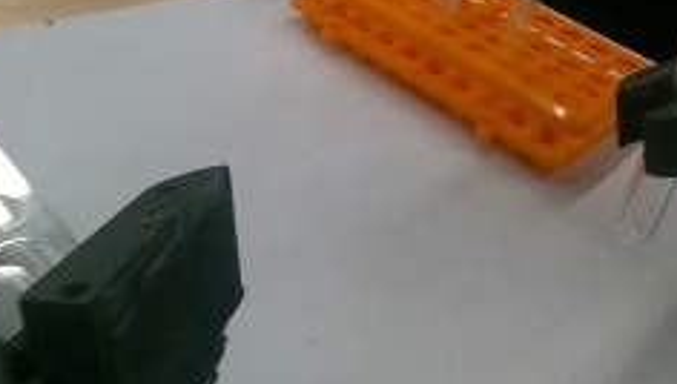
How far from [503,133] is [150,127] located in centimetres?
19.9

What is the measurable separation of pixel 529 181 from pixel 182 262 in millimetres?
311

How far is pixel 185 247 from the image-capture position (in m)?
0.080

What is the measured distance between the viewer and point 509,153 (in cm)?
37.9

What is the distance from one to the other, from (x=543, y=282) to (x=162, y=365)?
0.256 meters

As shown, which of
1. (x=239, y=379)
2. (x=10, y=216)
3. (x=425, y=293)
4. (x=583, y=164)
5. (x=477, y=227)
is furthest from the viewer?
(x=583, y=164)

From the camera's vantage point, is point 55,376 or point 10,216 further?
point 10,216

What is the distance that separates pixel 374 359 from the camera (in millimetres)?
254

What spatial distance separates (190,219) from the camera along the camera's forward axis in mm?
83

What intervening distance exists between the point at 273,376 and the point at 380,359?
43 millimetres

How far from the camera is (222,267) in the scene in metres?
0.090

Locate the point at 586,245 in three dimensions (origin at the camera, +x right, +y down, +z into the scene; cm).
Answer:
(13.5, 2.9, 32.4)

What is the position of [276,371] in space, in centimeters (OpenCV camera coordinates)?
(-2.3, 6.9, 24.5)

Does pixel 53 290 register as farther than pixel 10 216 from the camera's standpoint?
No

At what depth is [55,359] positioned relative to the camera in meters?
0.067

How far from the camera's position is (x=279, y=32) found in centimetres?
45.3

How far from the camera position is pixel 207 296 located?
8.6 cm

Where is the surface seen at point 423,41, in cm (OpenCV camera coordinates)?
(5.4, -9.4, 38.4)

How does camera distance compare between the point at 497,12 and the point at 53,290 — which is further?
the point at 497,12

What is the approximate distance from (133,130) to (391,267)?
158mm

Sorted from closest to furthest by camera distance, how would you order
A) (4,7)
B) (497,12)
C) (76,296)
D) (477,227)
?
(76,296) → (477,227) → (497,12) → (4,7)

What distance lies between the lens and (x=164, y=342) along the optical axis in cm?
7.6

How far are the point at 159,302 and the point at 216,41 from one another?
379 mm
